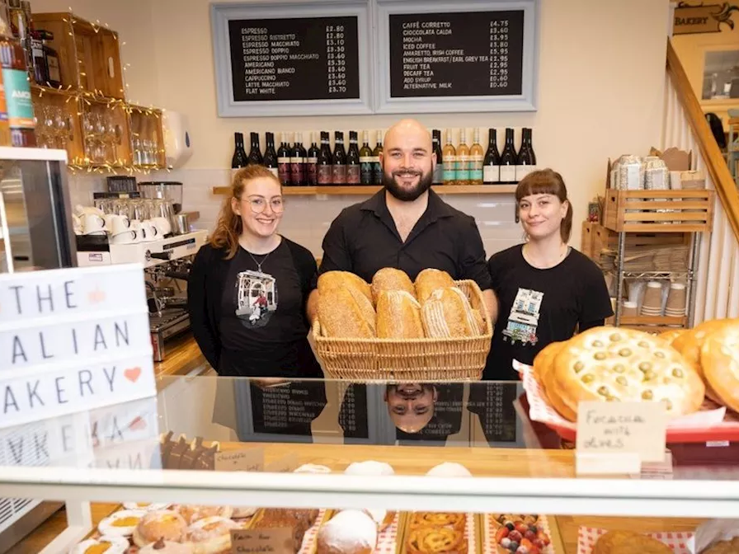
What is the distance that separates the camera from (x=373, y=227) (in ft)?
7.36

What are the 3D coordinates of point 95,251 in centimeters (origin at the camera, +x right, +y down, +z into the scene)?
(-121, -11, 258)

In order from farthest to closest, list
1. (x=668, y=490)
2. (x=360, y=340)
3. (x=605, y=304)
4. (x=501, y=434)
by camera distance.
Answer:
(x=605, y=304) → (x=360, y=340) → (x=501, y=434) → (x=668, y=490)

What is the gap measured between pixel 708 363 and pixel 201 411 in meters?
0.92

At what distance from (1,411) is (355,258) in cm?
145

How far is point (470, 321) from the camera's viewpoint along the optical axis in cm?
139

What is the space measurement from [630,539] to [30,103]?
5.08ft

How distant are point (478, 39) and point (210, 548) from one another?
3.30 m

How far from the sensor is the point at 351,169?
372 cm

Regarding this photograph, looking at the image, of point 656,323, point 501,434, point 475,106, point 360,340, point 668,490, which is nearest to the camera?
point 668,490

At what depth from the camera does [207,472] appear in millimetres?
846

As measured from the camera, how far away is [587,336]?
0.90m

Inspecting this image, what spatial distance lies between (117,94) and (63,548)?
8.63 ft

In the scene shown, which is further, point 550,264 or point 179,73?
point 179,73

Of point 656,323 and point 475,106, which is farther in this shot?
point 475,106

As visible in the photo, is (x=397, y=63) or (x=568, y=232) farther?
(x=397, y=63)

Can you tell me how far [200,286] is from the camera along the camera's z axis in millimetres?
2180

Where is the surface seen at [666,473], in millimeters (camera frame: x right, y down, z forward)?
(423, 280, 762)

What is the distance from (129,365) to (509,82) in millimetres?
3209

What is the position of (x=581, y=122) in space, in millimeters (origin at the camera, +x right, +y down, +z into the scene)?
(1402, -1018, 3566)

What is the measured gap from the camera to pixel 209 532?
1235 millimetres

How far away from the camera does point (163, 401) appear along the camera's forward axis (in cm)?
108

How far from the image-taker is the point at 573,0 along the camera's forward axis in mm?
3446
